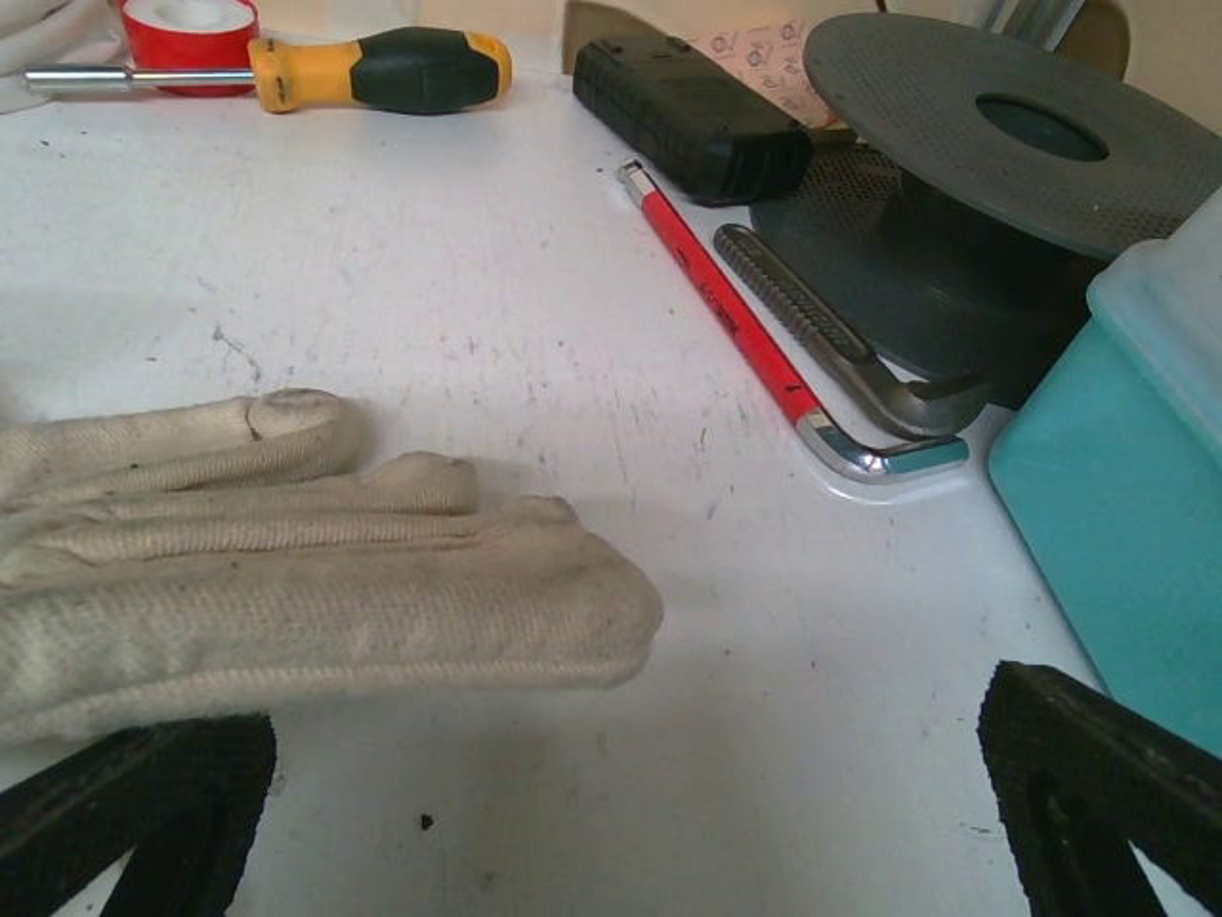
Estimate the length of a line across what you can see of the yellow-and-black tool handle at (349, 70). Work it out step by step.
Actual span ≈ 10.7 cm
Opposite edges: (252, 70), (510, 70)
Span in pixels = 510 − 252 = 258 px
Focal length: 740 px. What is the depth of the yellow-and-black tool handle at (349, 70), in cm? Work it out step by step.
Distance = focal length × actual span ÷ span in pixels = 740 × 10.7 ÷ 258 = 30.7 cm
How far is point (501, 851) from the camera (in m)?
0.15
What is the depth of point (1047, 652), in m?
0.21
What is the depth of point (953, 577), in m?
0.22
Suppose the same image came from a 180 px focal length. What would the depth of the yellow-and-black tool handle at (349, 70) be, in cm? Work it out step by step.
Distance = focal length × actual span ÷ span in pixels = 180 × 10.7 ÷ 258 = 7.5 cm
